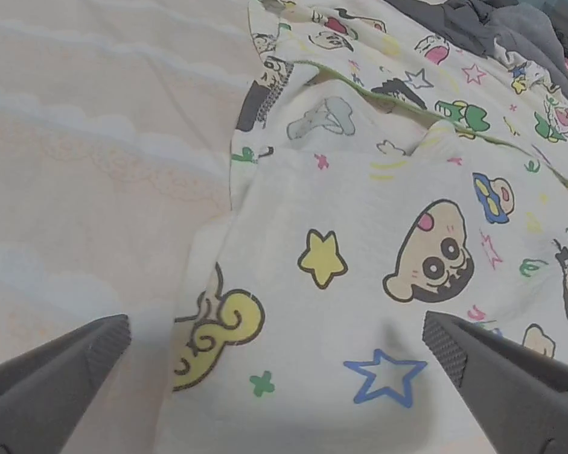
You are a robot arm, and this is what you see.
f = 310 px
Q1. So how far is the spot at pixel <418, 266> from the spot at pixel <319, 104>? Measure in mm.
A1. 105 mm.

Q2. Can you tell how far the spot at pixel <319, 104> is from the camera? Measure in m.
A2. 0.172 m.

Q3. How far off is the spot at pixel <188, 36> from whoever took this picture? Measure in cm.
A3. 19.9 cm.

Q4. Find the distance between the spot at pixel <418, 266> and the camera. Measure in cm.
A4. 12.9 cm.

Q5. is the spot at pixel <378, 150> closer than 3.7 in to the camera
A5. No.

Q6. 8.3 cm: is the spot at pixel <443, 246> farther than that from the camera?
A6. Yes.

